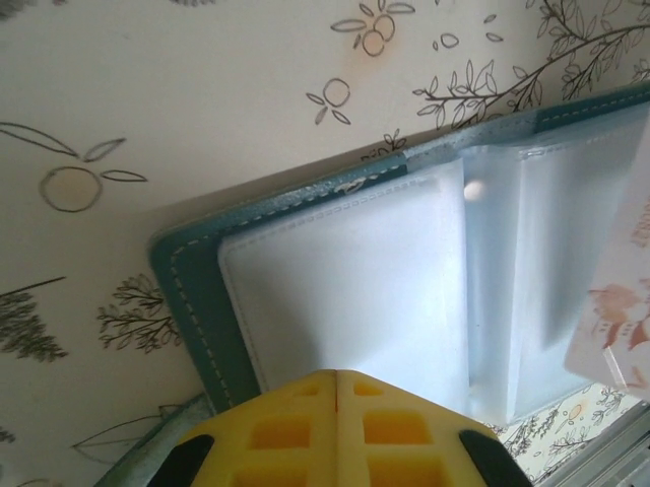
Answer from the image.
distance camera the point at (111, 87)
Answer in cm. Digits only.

6.4

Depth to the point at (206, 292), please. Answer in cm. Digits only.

7.8

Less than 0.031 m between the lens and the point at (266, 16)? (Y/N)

N.

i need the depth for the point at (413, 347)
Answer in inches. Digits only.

4.1

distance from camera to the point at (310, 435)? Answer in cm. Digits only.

6.5

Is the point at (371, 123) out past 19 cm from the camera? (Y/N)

N.

